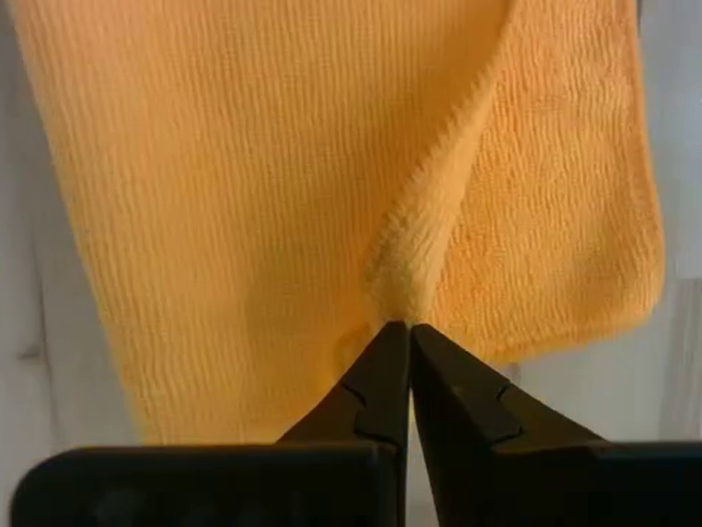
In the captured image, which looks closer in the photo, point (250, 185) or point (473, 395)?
point (473, 395)

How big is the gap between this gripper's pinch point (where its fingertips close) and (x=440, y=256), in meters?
0.03

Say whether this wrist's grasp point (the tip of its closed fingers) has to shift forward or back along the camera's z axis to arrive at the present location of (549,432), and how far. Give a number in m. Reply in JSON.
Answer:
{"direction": "back", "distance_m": 0.049}

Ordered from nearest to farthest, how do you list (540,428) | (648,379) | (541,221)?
(540,428) → (541,221) → (648,379)

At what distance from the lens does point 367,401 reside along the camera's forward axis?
69 millimetres

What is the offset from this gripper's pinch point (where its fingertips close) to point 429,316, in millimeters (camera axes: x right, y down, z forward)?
(6, -3, 28)

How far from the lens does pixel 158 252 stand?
0.13 meters

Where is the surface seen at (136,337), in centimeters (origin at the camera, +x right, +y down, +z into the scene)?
(-5.5, 1.9, 12.6)

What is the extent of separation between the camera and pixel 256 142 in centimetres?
12.9

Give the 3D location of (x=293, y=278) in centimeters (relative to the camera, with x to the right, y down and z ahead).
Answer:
(-1.6, 0.4, 13.6)

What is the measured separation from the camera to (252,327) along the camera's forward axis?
135 mm

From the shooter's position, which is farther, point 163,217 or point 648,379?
point 648,379

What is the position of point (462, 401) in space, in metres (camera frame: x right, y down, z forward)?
(0.016, 0.020, 0.069)

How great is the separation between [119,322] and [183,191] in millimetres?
37

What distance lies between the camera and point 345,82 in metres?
0.13

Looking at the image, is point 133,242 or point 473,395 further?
point 133,242

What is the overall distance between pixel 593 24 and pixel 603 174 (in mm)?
44

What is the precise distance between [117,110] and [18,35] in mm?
25

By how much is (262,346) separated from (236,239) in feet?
0.10

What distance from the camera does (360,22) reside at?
0.417ft

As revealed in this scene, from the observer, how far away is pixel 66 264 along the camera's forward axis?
0.14m

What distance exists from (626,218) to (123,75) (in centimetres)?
14.9

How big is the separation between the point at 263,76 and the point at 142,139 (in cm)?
3.5

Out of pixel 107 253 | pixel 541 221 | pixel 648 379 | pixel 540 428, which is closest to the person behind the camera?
pixel 540 428

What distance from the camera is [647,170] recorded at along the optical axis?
0.474ft

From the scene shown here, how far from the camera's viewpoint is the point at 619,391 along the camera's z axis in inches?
6.48

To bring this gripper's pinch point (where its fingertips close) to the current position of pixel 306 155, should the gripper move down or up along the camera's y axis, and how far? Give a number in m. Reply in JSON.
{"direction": "up", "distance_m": 0.048}
